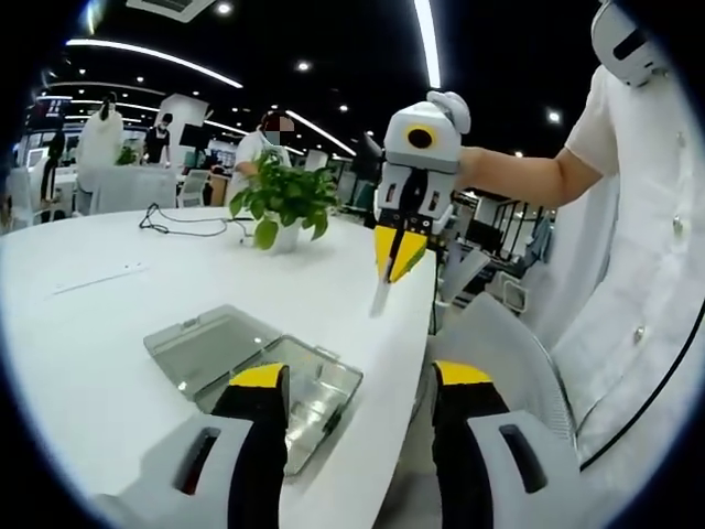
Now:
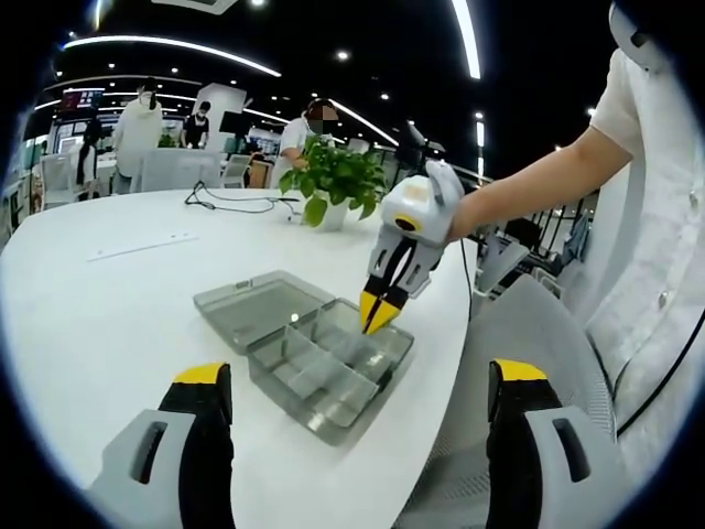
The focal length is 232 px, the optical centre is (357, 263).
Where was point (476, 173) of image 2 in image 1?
hidden
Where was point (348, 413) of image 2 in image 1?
[299, 455]
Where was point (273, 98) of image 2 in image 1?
[234, 110]
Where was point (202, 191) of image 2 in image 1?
[156, 213]
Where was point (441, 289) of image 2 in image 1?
[397, 309]
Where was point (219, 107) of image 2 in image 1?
[180, 119]
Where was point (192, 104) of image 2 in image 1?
[155, 115]
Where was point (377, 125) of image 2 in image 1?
[335, 136]
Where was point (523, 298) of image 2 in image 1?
[485, 318]
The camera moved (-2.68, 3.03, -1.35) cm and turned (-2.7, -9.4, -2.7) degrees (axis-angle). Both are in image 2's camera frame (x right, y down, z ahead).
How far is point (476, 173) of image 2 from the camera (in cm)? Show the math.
Match in image 1: hidden, so can't triangulate
Depth by eye ~ 461.8 cm
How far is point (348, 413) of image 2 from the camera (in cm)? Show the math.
Match in image 1: (299, 455)
Lens distortion: too large to triangulate
Depth by eye ~ 19.3 cm
